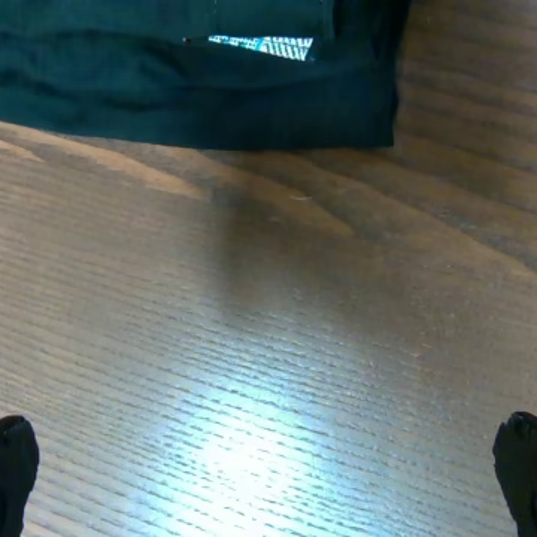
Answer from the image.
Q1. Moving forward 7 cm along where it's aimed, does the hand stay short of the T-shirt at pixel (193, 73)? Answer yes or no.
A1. Yes.

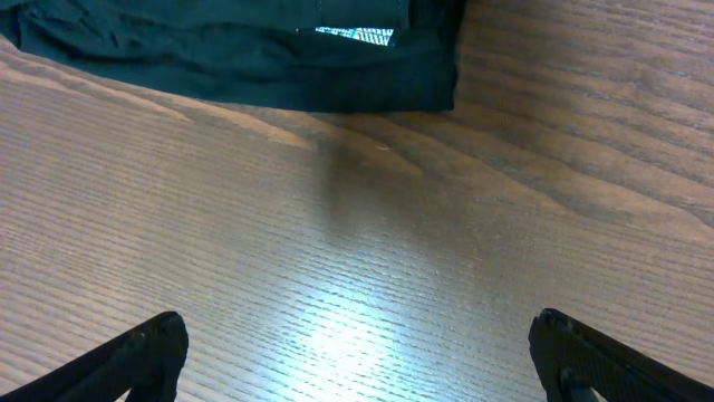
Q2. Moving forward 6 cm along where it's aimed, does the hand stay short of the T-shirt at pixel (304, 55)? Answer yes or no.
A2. Yes.

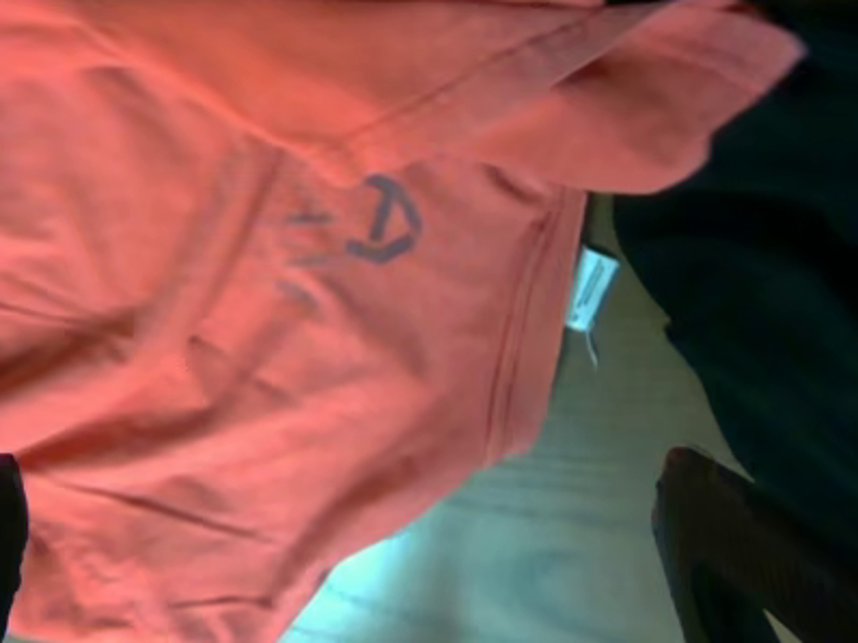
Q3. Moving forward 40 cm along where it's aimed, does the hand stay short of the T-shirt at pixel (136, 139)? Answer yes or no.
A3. No.

